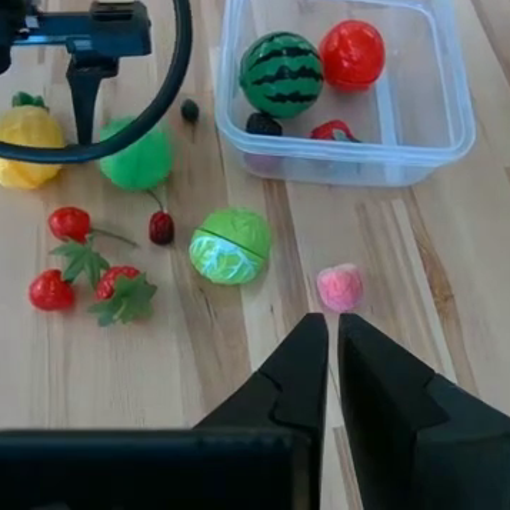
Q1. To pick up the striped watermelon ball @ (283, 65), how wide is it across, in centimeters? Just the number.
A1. 6.0

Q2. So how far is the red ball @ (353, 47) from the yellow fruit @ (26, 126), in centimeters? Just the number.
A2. 23.7

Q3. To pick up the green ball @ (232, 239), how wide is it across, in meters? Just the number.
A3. 0.051

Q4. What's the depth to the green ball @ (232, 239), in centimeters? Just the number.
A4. 28.5

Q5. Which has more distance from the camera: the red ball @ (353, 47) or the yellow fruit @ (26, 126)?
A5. red ball

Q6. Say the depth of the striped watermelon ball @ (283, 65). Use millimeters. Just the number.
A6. 328

